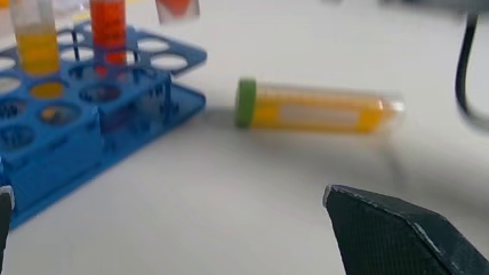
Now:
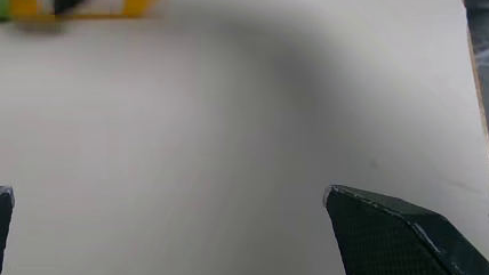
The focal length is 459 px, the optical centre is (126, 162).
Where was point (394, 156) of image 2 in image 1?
out of view
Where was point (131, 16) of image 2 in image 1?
[363, 130]
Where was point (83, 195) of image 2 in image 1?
out of view
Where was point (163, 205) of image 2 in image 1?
out of view
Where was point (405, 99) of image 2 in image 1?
out of view
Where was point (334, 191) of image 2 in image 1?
on the gripper
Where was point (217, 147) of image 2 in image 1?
out of view
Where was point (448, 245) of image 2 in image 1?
on the gripper
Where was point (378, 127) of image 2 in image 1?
out of view
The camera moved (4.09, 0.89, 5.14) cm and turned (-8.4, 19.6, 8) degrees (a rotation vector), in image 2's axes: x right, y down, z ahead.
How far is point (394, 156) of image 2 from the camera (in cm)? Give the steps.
In image 1: out of view, so can't triangulate
Depth ≈ 22.0 cm
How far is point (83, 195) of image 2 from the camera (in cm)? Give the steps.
In image 1: out of view, so can't triangulate
Depth ≈ 18.6 cm
